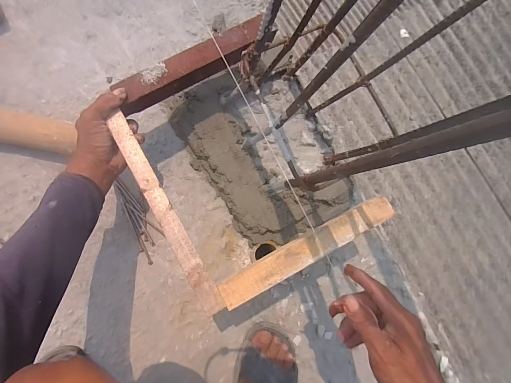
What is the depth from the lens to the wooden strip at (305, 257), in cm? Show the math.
Edges: (222, 298), (389, 202)
True span across the line of sight: about 26.5 cm
Span in the image = sqrt((389 - 222)^2 + (298 - 202)^2) = 193 px
Focal length: about 300 px
Depth = focal length * true span / span in the image = 300 * 26.5 / 193 = 41.2 cm
